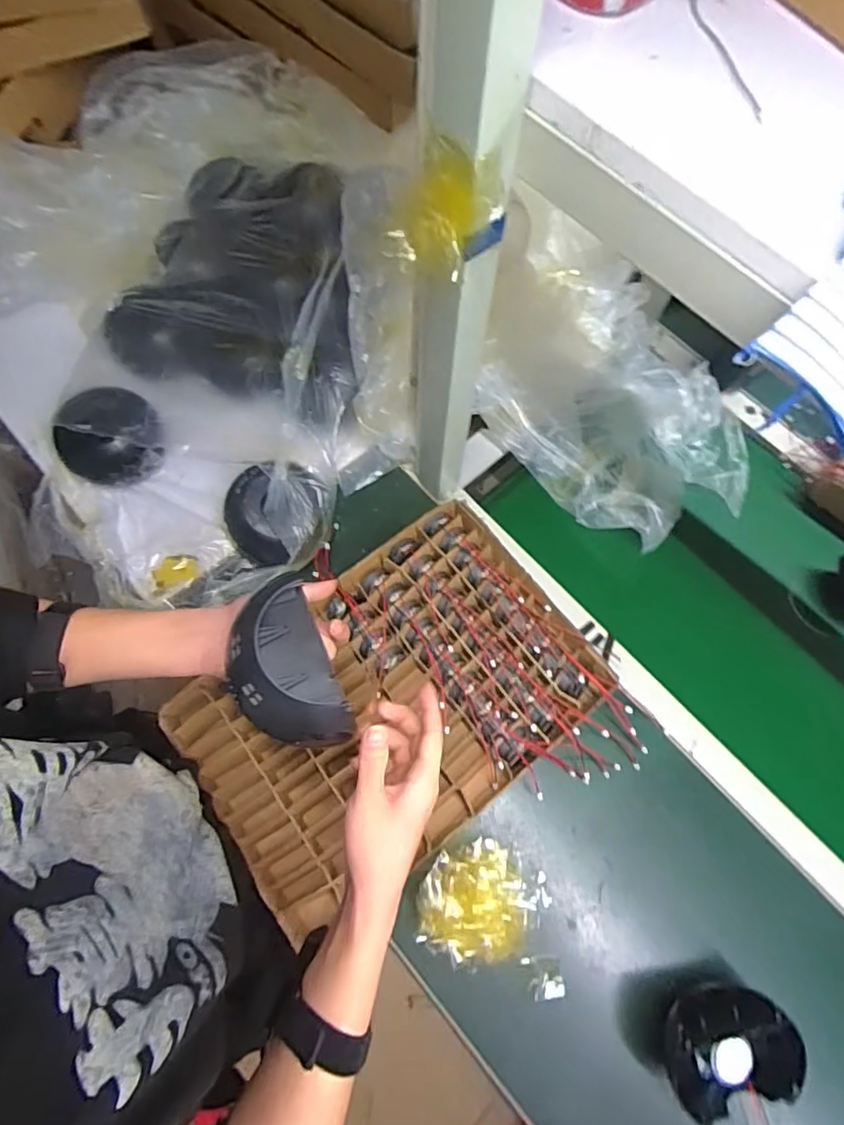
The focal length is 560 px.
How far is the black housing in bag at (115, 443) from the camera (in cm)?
74.5
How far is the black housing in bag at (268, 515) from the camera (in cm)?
69.2
